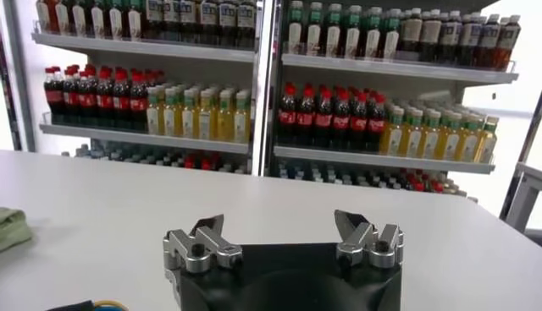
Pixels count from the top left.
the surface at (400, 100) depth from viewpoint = 131.2 centimeters.
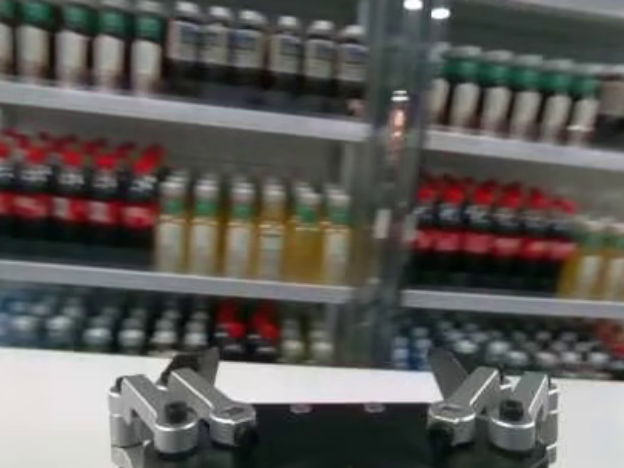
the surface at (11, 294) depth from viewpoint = 123.1 centimeters.
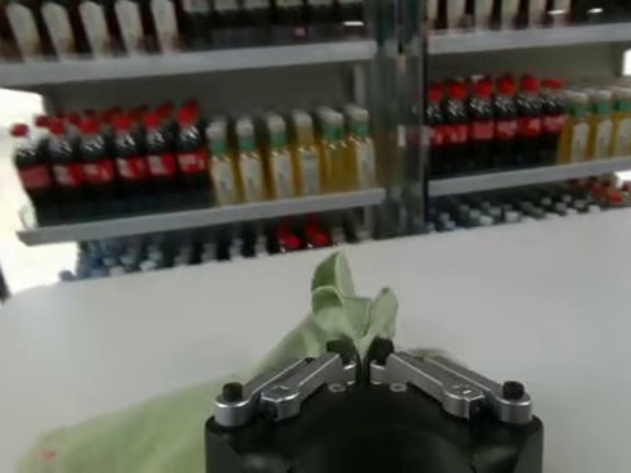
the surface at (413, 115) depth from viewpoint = 96.4 centimeters.
